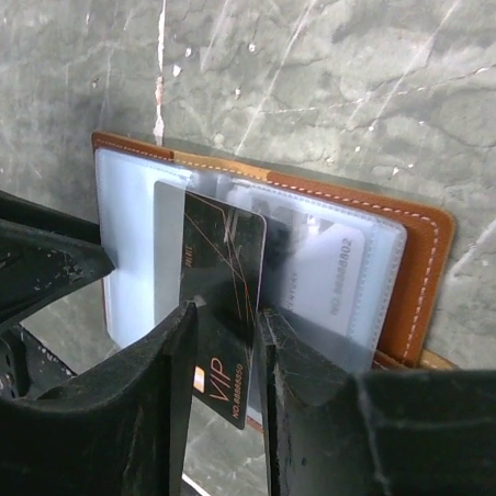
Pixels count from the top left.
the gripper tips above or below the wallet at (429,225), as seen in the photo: below
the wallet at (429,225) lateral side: right
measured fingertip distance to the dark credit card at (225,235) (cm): 2.6
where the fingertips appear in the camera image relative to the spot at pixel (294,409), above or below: above
